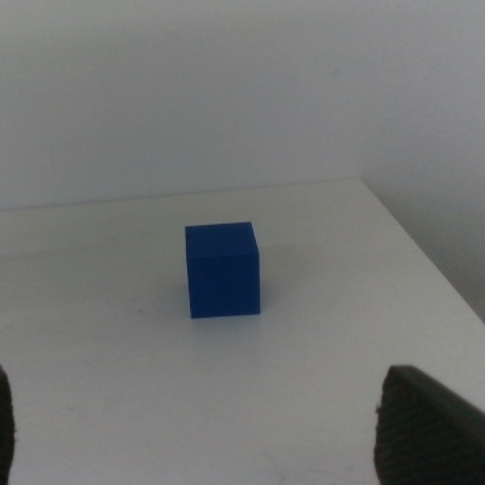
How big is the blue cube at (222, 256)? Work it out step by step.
Real size ~ 7.0 cm
Opposite edges: (220, 224), (226, 316)
Size in the image = sqrt((226 - 220)**2 + (316 - 224)**2) = 92 px
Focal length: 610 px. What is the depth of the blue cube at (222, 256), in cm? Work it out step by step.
Distance = focal length * real size / size in the image = 610 * 7.0 / 92 = 46.4 cm
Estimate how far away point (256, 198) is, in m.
0.645
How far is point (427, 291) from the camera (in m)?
0.460
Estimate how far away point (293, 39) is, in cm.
60.0
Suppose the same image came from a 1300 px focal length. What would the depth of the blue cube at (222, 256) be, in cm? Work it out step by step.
Distance = focal length * real size / size in the image = 1300 * 7.0 / 92 = 98.9 cm
